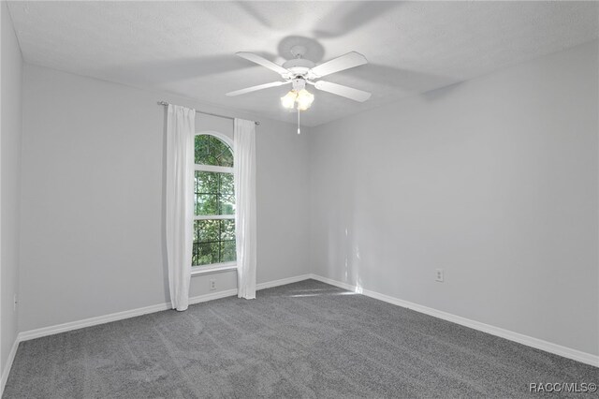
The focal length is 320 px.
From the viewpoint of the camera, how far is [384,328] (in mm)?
3176

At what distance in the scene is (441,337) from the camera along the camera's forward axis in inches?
116

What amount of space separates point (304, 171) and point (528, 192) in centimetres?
304

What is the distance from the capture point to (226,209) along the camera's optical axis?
4402mm

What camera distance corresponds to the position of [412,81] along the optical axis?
330 cm

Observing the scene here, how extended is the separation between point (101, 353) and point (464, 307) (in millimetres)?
3380

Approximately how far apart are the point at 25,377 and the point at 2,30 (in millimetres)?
2326

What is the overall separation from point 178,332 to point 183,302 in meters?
0.65

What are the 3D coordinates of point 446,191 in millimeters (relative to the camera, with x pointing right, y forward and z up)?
(1595, 3459, 86)

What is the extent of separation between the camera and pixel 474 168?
322cm

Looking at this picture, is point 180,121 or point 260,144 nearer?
point 180,121

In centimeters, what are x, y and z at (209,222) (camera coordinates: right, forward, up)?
(-120, 423, -30)

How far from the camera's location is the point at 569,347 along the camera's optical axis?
8.44 feet

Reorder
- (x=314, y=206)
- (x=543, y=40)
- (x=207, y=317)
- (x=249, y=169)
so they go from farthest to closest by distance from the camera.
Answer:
1. (x=314, y=206)
2. (x=249, y=169)
3. (x=207, y=317)
4. (x=543, y=40)

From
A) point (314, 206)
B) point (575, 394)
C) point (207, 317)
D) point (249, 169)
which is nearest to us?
point (575, 394)

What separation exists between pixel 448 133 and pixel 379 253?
5.48 feet

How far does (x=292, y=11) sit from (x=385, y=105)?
2.27 m

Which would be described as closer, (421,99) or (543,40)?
(543,40)

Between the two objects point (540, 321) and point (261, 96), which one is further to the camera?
point (261, 96)

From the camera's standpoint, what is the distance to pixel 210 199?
424cm

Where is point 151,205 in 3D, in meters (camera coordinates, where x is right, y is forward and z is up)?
(-1.67, 3.60, -0.07)

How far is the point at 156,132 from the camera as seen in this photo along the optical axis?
3.66m

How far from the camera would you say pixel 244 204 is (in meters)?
4.27
